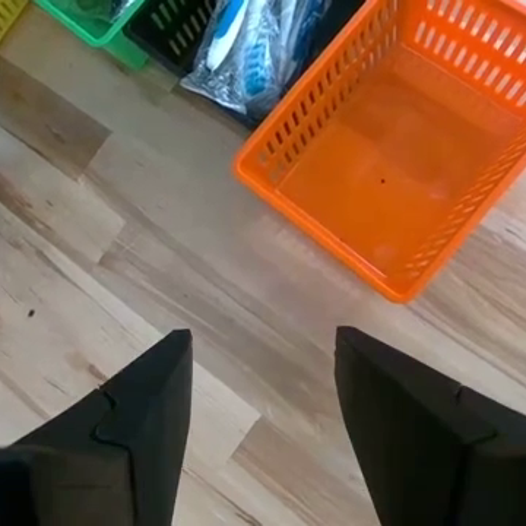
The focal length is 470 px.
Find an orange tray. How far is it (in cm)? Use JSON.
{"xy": [447, 82], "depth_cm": 28.3}
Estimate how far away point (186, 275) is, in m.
0.306
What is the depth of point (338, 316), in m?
0.284
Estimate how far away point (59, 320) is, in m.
0.319
